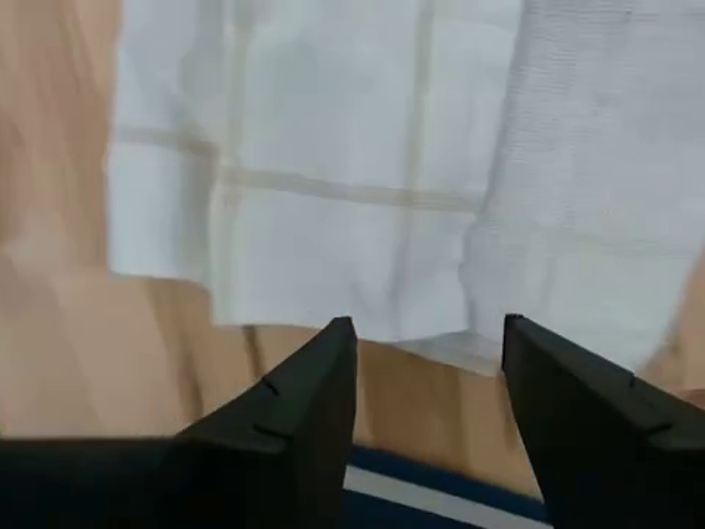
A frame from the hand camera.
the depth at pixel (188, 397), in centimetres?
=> approx. 23.0 cm
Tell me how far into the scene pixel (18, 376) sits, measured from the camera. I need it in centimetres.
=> approx. 23.8 cm
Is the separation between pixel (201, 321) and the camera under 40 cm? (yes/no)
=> yes
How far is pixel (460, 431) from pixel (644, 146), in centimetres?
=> approx. 14.5 cm
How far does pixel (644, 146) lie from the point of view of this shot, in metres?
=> approx. 0.174 m
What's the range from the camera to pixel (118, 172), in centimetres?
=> approx. 18.8 cm
